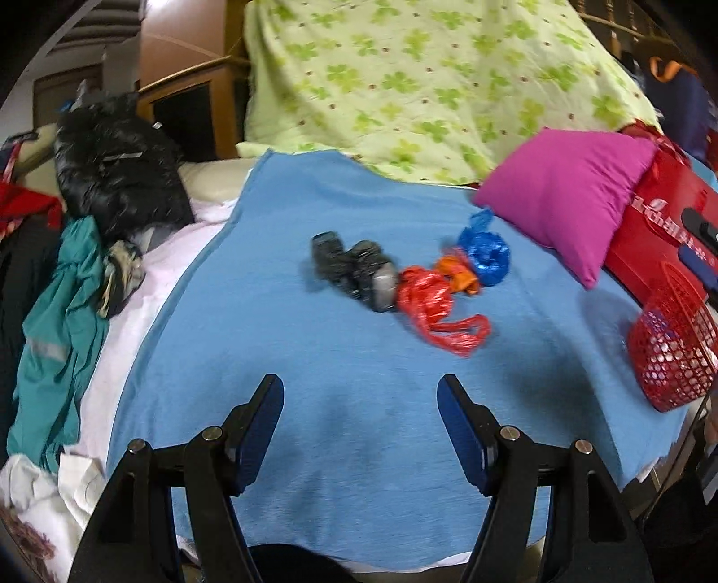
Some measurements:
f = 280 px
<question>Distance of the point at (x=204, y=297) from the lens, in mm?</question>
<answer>345 millimeters from the camera.</answer>
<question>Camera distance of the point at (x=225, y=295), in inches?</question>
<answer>That's 13.8 inches.</answer>
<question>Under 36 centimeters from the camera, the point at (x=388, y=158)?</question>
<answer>no</answer>
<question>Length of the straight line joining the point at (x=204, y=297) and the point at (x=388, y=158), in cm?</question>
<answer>It's about 73.4 centimeters.</answer>
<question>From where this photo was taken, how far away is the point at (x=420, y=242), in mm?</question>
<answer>About 459 millimeters.</answer>
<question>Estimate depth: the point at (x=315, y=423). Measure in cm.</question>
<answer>Approximately 22.8 centimeters.</answer>
